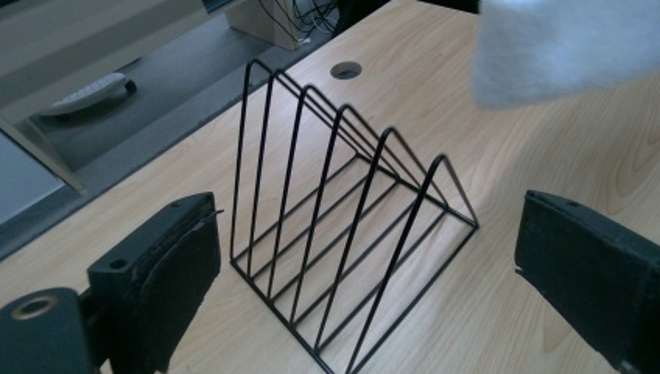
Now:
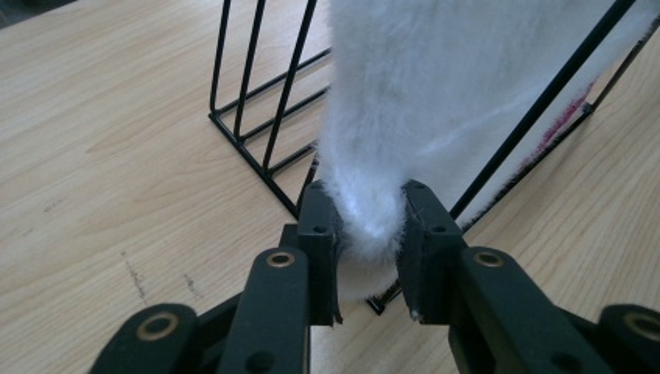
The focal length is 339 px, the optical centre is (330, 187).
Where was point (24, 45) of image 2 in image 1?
[103, 217]
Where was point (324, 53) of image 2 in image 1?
[302, 200]
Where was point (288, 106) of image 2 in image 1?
[280, 248]
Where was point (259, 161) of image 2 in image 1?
[264, 292]
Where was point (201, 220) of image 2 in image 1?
[232, 338]
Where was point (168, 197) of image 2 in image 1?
[210, 324]
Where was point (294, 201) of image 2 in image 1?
[289, 319]
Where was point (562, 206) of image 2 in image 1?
[456, 303]
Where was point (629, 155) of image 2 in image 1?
[500, 259]
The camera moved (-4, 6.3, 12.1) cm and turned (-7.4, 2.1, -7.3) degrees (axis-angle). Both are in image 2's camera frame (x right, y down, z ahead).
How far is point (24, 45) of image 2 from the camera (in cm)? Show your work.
In image 1: (103, 217)
Lens distortion: small
Corrected for the turn = (103, 217) rotated by (7.4, -2.1, 7.3) degrees = (85, 143)
Disparity in y = 143 − 45 = 98 px
Pixels from centre = 143 − 187 = -44 px
Depth = (focal length × move down − pixels from centre × move ahead) ÷ disparity = (339 × 6.3 − (-44) × 12.1) ÷ 98 = (2135.7 − (-532.4)) ÷ 98 = 2668.1 ÷ 98 = 27.2 cm
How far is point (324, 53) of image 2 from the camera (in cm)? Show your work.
In image 1: (302, 200)
Lens distortion: small
Corrected for the turn = (302, 200) rotated by (7.4, -2.1, 7.3) degrees = (291, 152)
Disparity in y = 152 − 53 = 99 px
Pixels from centre = 152 − 187 = -35 px
Depth = (focal length × move down − pixels from centre × move ahead) ÷ disparity = (339 × 6.3 − (-35) × 12.1) ÷ 99 = (2135.7 − (-423.5)) ÷ 99 = 2559.2 ÷ 99 = 25.9 cm
